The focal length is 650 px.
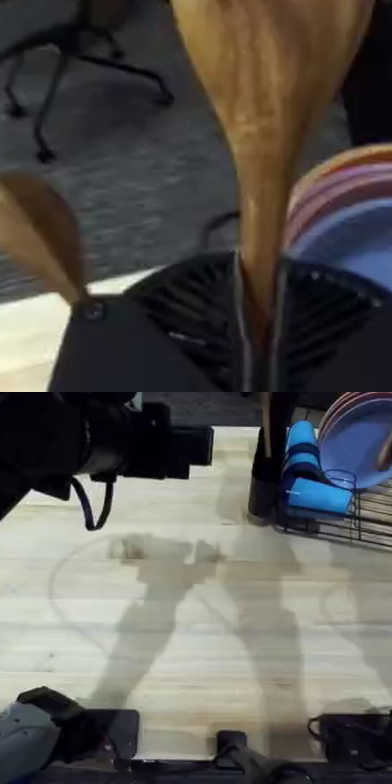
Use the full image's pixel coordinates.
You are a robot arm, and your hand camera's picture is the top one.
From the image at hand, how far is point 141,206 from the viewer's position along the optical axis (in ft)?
7.090

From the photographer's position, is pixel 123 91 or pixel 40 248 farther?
pixel 123 91

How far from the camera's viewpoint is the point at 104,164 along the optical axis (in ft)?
7.825

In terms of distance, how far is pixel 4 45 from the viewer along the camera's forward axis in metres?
2.248

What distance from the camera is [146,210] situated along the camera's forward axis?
2.130 meters

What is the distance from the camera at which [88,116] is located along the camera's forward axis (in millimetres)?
2652

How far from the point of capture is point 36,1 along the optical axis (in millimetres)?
2346

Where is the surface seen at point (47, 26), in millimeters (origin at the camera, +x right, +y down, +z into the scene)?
(-499, -577, 2268)

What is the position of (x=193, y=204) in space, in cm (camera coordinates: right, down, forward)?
(-0.6, 2.6, 210.2)

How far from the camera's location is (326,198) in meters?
0.403

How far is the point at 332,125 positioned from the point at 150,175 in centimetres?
64.8

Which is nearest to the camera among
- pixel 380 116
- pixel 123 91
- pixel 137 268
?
pixel 380 116

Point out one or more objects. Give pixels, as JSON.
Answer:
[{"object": "brown wooden spoon", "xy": [271, 18]}]

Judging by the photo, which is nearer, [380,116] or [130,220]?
[380,116]

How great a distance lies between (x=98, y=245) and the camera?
2.076m

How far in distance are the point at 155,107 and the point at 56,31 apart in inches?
19.09

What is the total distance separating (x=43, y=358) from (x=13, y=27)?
6.156 ft

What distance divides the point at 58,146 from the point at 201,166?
0.633 metres
